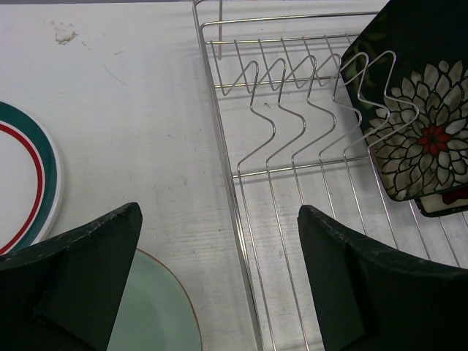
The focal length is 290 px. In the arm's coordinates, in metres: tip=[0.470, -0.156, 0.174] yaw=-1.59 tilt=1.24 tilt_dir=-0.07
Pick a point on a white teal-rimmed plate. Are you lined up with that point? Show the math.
White teal-rimmed plate: pixel (31, 180)
Going straight down, the gripper lands at: (204, 246)
Offset right in the image: about -0.176 m
Offset up in the image: about 0.060 m
Image right, in the arm's axes = (cos(yaw), sin(yaw)) = (cos(-1.59), sin(-1.59)) = (-0.019, -1.000)
Image up, in the arm's axes = (-sin(yaw), cos(yaw)) = (1.000, -0.019)
Move = offset right * image right + offset up * image up = -0.176 * (-0.019, -1.000) + 0.060 * (1.000, -0.019) = (0.063, 0.175) m
New position = tip + move = (0.470, -0.156) + (0.063, 0.175) = (0.533, 0.019) m
Length of the move = sqrt(0.063^2 + 0.175^2) = 0.186 m
Lined up (within 0.02 m)? 0.186 >= 0.02, so no
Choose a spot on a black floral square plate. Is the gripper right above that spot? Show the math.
Black floral square plate: pixel (420, 155)
Going straight down, the gripper lands at: (204, 246)
Offset right in the image: about 0.205 m
Offset up in the image: about 0.083 m
Image right, in the arm's axes = (cos(yaw), sin(yaw)) = (cos(-1.59), sin(-1.59)) = (-0.019, -1.000)
Image up, in the arm's axes = (-sin(yaw), cos(yaw)) = (1.000, -0.019)
Move = offset right * image right + offset up * image up = 0.205 * (-0.019, -1.000) + 0.083 * (1.000, -0.019) = (0.079, -0.207) m
New position = tip + move = (0.470, -0.156) + (0.079, -0.207) = (0.549, -0.363) m
Length of the move = sqrt(0.079^2 + (-0.207)^2) = 0.222 m
Lined up (within 0.02 m)? 0.222 >= 0.02, so no
